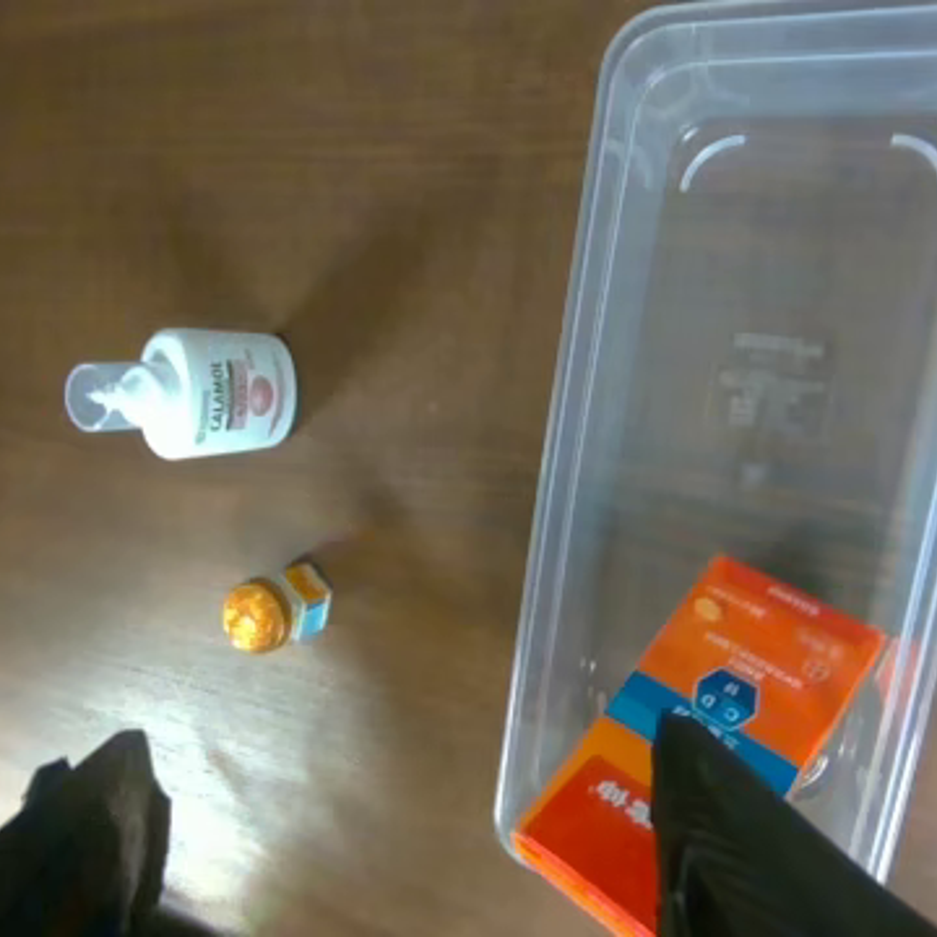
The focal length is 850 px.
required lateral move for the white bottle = left
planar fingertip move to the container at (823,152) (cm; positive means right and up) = +18.6, +4.5
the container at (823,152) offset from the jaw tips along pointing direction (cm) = 29.8
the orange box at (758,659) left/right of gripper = right
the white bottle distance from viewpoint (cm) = 40.9
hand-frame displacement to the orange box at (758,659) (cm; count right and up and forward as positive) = +14.1, -12.1, +17.9
